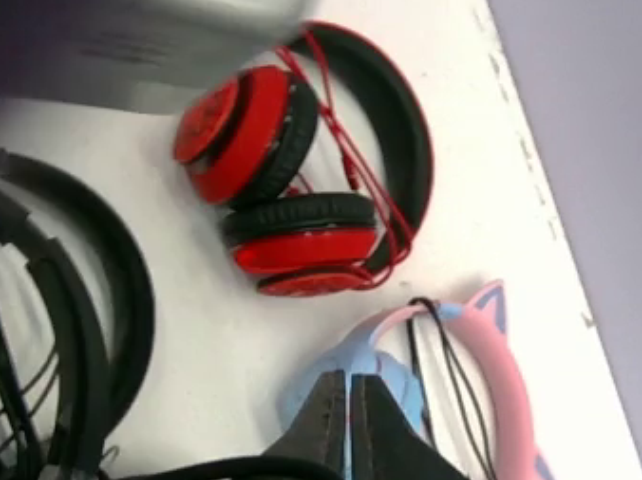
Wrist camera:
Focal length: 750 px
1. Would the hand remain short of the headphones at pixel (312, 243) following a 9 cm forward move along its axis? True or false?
True.
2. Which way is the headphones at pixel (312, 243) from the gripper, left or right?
I'd say left.
